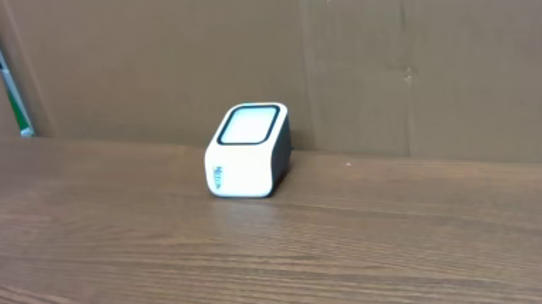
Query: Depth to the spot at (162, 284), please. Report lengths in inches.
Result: roughly 17.5 inches
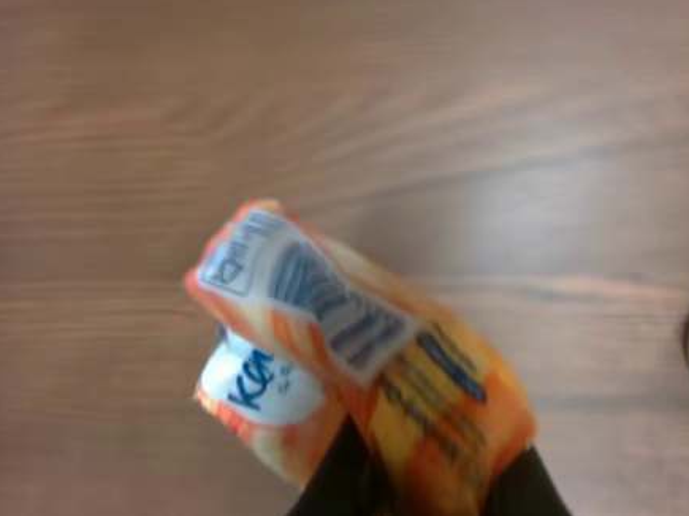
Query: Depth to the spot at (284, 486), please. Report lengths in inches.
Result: roughly 13.0 inches
